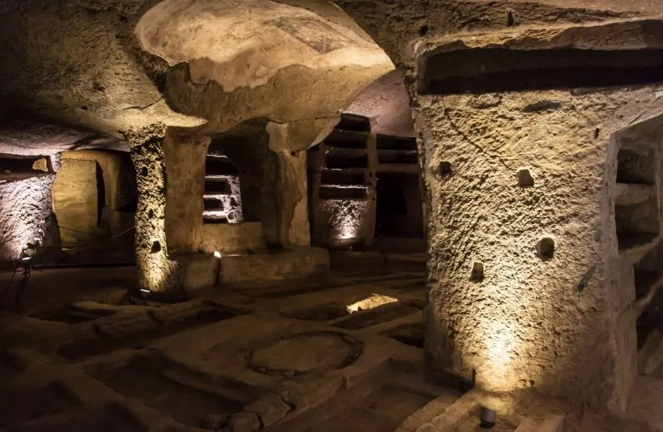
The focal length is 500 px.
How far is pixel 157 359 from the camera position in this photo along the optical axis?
4.01 meters

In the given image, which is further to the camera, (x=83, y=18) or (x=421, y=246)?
(x=421, y=246)

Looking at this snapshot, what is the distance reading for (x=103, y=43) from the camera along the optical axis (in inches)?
179

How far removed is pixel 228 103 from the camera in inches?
232

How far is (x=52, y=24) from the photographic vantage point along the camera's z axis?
4289 millimetres

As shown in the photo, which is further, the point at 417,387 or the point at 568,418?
the point at 417,387

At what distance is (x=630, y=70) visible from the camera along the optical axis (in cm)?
277

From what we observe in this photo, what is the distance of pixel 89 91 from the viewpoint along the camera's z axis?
530 cm

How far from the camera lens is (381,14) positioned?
131 inches

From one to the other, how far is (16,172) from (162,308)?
208 inches

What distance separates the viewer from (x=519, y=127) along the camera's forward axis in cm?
305

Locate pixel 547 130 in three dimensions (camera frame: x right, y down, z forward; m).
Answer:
(1.27, -0.50, 2.96)

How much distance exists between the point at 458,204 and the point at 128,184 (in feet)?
32.5

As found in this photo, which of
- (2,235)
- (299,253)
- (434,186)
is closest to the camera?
(434,186)

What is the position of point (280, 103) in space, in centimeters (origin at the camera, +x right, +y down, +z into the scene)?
(-65, -145, 649)

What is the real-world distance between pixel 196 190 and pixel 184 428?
13.6 feet

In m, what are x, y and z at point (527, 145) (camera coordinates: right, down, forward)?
(1.18, -0.43, 3.03)

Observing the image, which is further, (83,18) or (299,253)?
(299,253)

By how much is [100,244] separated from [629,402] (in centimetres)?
979

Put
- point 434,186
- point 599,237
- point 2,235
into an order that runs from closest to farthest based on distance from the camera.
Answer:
point 599,237, point 434,186, point 2,235

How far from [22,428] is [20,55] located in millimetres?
3495

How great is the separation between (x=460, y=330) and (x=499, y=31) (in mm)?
1901

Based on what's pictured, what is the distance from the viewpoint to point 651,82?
105 inches
